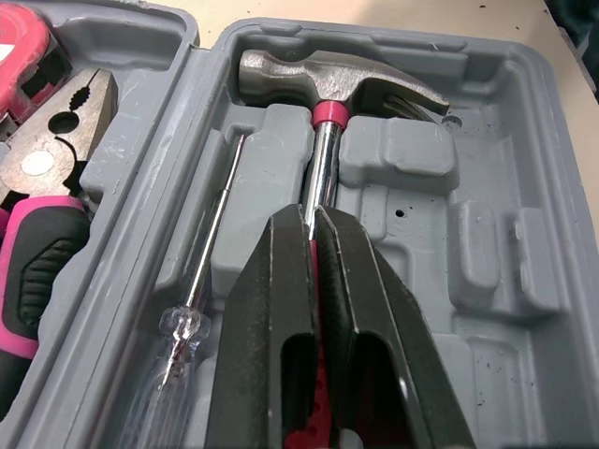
Input: Say the depth of the point at 527,410.
Output: The point at 527,410 sits about 3.4 in away.
Input: Distance of the point at 230,320 from the lens?
Output: 2.4 in, roughly.
Input: Find the depth of the point at 158,151.
Output: I'd say 4.4 in.
Input: Now find how far the point at 381,140 is from the point at 464,275.
Output: 1.8 in or so.
Input: How far apart, point to point, are the point at 158,151 and the point at 527,410?
Output: 4.8 in
Input: Estimate the distance from the camera to the point at 358,153.
Output: Estimated at 4.4 in.
Input: Depth to the point at 464,275, please.
Output: About 3.8 in.
